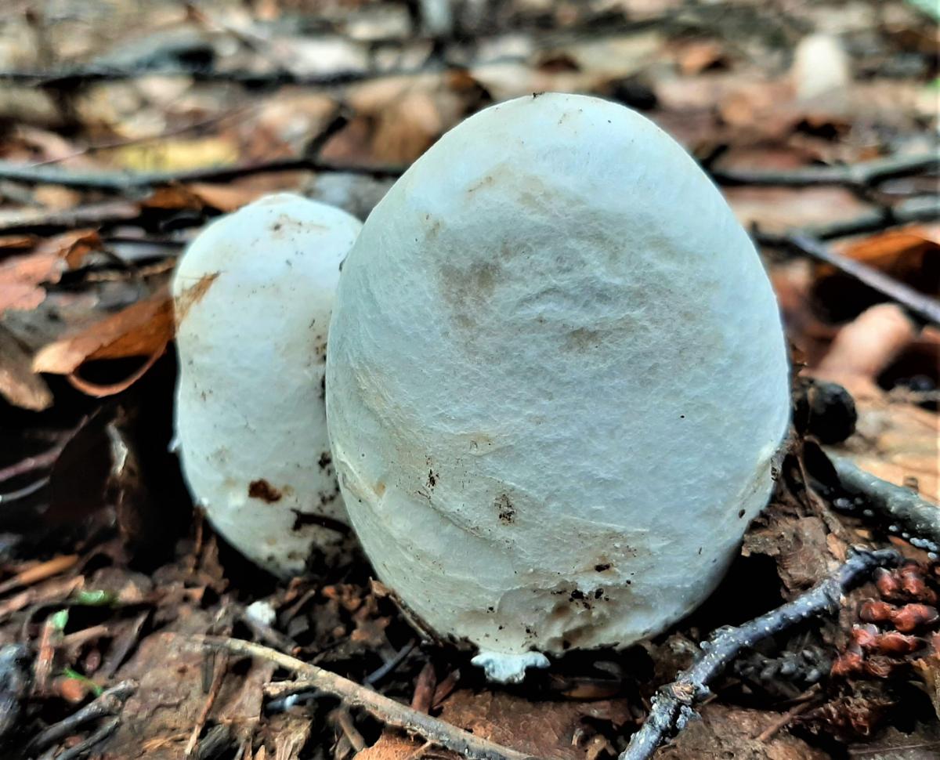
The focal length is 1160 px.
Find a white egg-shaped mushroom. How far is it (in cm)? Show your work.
Location: (551, 381)
Edges: (542, 663), (561, 94)
Size in pixels = sqrt((561 - 542)^2 + (663 - 94)^2) = 569 px
Physical size ≈ 4.7 cm
Depth = focal length * physical size / size in pixels = 1160 * 4.7 / 569 = 9.6 cm
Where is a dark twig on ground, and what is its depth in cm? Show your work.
Location: (84, 717)
Edges: (24, 754), (136, 685)
Size in pixels = sqrt((136 - 24)^2 + (754 - 685)^2) = 132 px
Physical size ≈ 1.2 cm
Depth = focal length * physical size / size in pixels = 1160 * 1.2 / 132 = 10.5 cm
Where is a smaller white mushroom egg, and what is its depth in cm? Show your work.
Location: (260, 376)
Edges: (260, 198), (266, 568)
Size in pixels = sqrt((266 - 260)^2 + (568 - 198)^2) = 370 px
Physical size ≈ 3.7 cm
Depth = focal length * physical size / size in pixels = 1160 * 3.7 / 370 = 11.6 cm
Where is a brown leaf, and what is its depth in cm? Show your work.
Location: (113, 337)
Edges: (33, 367), (172, 314)
Size in pixels = sqrt((172 - 33)^2 + (367 - 314)^2) = 149 px
Physical size ≈ 1.7 cm
Depth = focal length * physical size / size in pixels = 1160 * 1.7 / 149 = 13.2 cm
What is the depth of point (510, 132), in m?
0.094
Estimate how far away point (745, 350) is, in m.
0.097
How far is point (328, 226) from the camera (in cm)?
11.8
